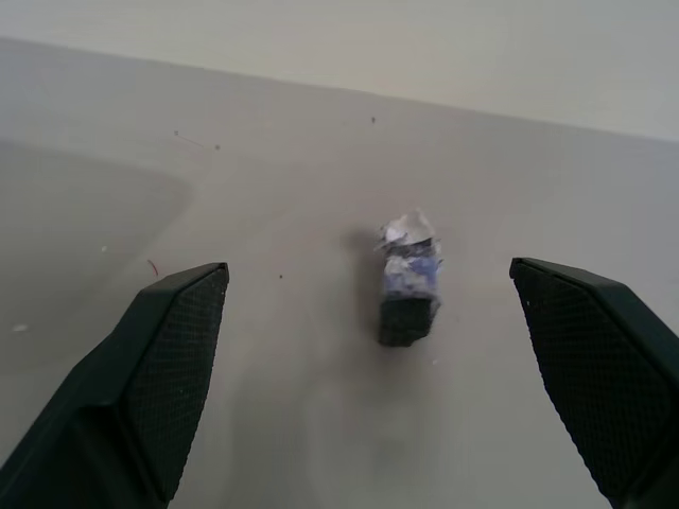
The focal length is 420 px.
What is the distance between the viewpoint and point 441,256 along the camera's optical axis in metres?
0.163

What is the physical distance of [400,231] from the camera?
0.548ft

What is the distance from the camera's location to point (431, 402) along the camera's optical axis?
0.124 m

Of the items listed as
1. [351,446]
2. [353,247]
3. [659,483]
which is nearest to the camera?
[659,483]

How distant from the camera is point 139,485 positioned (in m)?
0.062

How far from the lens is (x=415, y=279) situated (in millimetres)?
150

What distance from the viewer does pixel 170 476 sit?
6.8 cm

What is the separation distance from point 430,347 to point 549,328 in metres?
0.057

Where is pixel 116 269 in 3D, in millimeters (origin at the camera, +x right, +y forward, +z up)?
(-78, 150, -6)

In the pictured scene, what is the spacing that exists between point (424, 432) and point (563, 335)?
5.5cm

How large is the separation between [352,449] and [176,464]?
0.057m

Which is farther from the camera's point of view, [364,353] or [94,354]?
[364,353]

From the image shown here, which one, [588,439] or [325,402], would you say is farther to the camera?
[325,402]

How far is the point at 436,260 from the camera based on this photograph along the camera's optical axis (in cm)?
15.6

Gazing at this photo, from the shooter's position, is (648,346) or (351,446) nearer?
(648,346)

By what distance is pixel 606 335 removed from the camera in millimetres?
68

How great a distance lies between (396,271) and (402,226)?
25 millimetres

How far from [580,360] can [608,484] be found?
0.065ft

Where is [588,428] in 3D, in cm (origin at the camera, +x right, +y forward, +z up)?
(4.4, 7.2, -3.0)

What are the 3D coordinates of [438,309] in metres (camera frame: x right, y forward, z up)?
(0.037, 0.147, -0.019)

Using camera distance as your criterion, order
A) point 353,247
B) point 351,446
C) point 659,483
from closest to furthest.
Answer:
point 659,483 → point 351,446 → point 353,247

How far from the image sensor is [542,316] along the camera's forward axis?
88 mm
